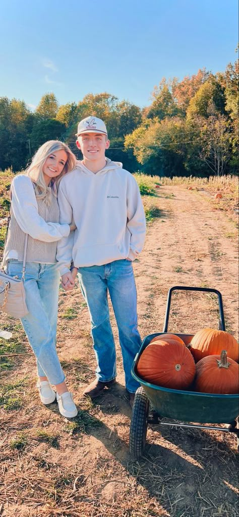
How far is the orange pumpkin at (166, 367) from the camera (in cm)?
204.1
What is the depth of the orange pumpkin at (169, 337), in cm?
227.9
